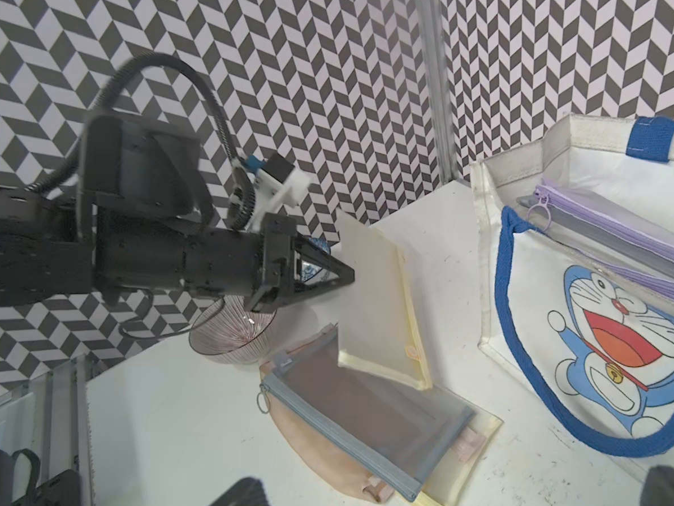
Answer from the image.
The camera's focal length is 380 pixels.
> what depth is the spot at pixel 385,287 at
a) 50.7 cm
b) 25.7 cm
a)
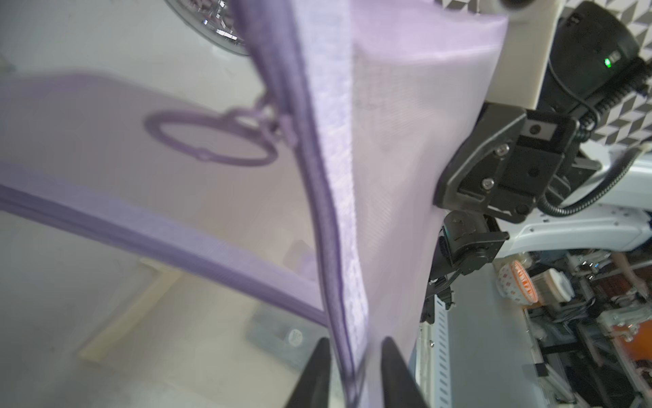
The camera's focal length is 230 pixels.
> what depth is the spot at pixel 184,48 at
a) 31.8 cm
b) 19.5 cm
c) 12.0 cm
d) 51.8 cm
a)
